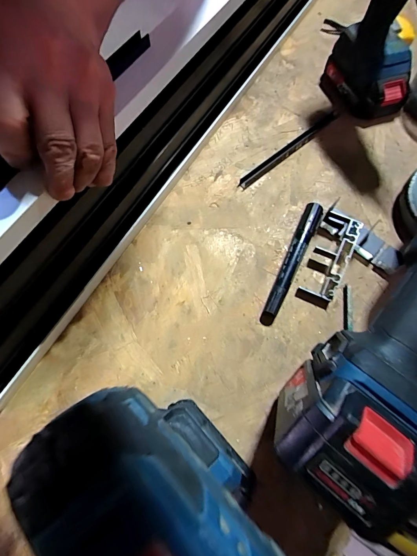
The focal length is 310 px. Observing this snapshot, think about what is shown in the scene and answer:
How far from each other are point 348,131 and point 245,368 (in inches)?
13.72

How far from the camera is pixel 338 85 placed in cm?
45.2

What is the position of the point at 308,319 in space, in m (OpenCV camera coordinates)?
(0.101, 0.042, 0.316)

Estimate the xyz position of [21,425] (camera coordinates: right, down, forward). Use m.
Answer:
(-0.165, 0.130, 0.276)

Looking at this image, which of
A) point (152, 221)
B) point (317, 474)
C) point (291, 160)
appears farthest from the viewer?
point (291, 160)

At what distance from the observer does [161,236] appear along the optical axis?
1.159 ft

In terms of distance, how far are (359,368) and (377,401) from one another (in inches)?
0.78

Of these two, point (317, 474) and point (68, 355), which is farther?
point (68, 355)

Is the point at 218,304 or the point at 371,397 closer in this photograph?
the point at 371,397

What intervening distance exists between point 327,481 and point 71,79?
0.864 ft

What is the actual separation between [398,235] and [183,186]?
25.8 centimetres

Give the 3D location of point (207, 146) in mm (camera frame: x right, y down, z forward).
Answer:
(-1, -172, 411)

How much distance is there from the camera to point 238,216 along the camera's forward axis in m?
0.364

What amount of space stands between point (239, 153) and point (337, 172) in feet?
0.417

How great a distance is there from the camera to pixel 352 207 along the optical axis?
0.379m

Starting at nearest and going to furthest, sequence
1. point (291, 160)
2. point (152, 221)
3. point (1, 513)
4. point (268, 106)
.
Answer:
point (1, 513), point (152, 221), point (291, 160), point (268, 106)

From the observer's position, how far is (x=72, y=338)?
1.004ft

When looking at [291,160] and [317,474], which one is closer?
[317,474]

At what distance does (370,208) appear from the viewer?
1.214 ft

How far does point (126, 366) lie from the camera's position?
0.973ft

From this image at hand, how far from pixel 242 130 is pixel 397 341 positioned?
33.1 cm

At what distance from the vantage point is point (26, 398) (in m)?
0.287

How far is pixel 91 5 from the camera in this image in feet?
0.769
